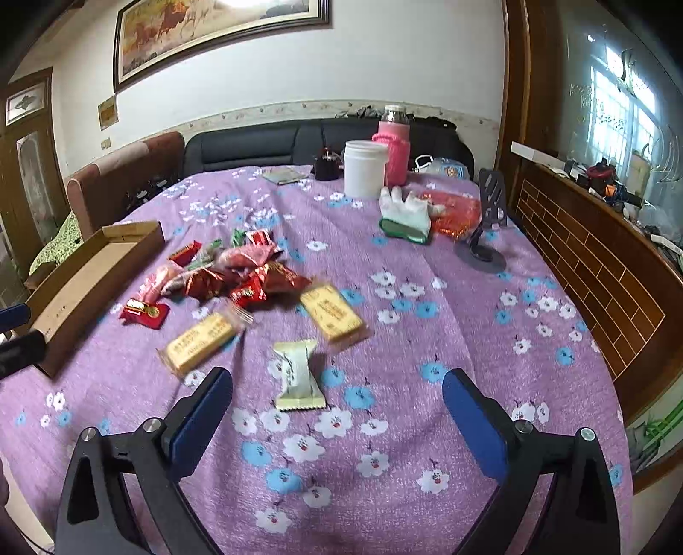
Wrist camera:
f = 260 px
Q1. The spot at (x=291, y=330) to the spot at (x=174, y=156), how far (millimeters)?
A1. 1924

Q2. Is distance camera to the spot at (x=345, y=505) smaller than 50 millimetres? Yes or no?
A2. no

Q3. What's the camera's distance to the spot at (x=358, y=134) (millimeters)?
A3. 1284

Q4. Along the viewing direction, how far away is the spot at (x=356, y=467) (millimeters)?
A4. 140

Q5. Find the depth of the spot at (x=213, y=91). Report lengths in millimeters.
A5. 1272

